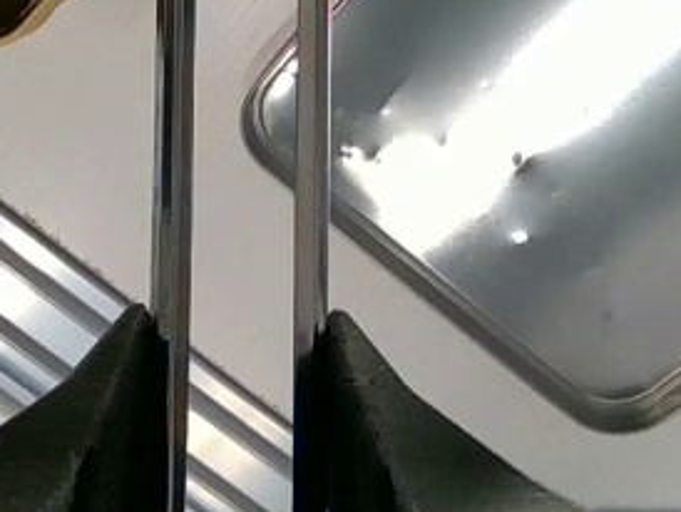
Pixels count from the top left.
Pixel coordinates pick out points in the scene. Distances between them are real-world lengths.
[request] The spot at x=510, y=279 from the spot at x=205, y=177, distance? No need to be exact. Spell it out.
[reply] eleven centimetres
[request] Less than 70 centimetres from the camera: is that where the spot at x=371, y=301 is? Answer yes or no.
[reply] yes
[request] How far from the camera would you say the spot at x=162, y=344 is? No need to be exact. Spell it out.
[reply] thirteen centimetres
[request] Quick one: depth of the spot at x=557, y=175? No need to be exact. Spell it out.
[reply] thirty-two centimetres
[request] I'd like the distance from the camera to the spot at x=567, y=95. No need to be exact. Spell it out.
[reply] thirty-one centimetres
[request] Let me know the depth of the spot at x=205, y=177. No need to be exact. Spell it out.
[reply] thirty-four centimetres
